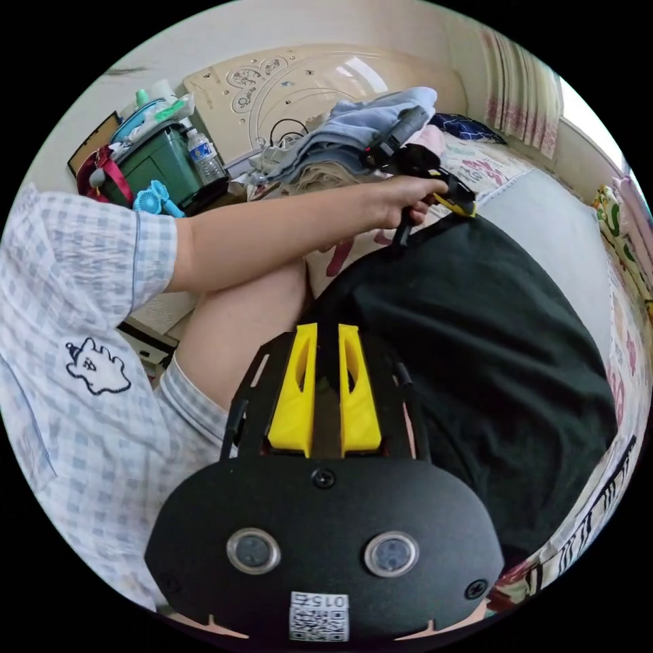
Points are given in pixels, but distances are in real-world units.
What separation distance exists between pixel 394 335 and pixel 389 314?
0.030m

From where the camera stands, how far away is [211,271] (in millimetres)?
213

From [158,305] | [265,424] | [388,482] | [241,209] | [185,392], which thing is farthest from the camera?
[158,305]

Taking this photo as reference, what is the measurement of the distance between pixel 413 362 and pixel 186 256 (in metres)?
0.320

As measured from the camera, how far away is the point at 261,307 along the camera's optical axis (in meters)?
0.284

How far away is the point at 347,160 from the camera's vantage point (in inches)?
10.81

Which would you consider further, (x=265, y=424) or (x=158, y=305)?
(x=158, y=305)

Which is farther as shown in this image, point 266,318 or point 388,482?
point 266,318

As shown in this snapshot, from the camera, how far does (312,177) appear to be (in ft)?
1.161

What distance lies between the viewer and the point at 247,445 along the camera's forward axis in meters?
0.058

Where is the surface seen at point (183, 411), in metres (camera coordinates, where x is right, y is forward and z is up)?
(-0.236, 0.258, -0.135)

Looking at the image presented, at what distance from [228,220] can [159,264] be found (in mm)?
96

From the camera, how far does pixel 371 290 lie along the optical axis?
0.285 metres

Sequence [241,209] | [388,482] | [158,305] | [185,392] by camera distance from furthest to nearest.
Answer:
[158,305], [185,392], [241,209], [388,482]

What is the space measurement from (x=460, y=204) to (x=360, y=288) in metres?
0.238

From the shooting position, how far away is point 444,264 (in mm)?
269

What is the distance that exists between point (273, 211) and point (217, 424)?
338mm

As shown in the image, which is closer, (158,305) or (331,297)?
(331,297)

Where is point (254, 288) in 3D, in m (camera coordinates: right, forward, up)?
(-0.105, 0.277, 0.066)

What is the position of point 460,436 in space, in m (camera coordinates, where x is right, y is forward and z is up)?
(0.176, 0.189, -0.134)

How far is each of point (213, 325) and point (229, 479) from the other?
0.887 ft

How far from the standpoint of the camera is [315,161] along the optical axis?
30.5 cm

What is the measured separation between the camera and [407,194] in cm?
21.2
